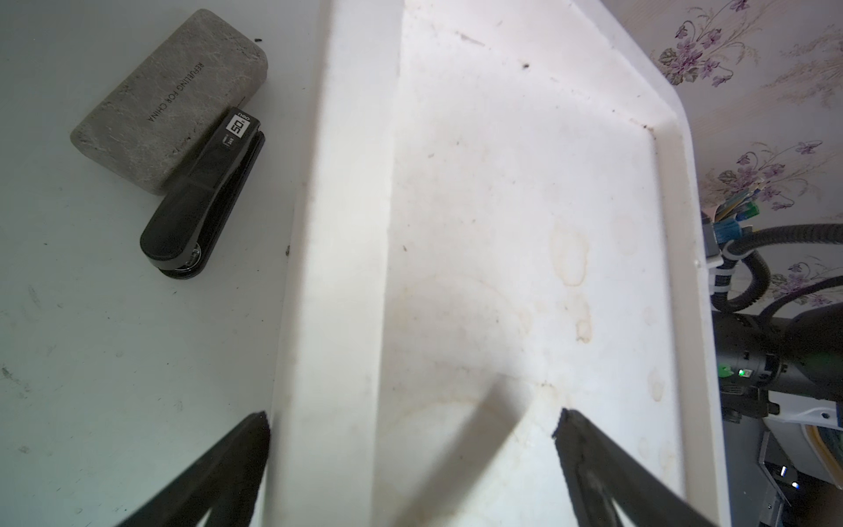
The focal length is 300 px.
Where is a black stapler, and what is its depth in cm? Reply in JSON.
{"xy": [185, 225], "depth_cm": 22.5}
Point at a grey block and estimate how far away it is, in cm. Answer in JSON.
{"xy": [145, 132], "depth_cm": 24.2}
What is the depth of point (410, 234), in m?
0.095
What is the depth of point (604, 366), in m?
0.133
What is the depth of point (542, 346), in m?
0.118
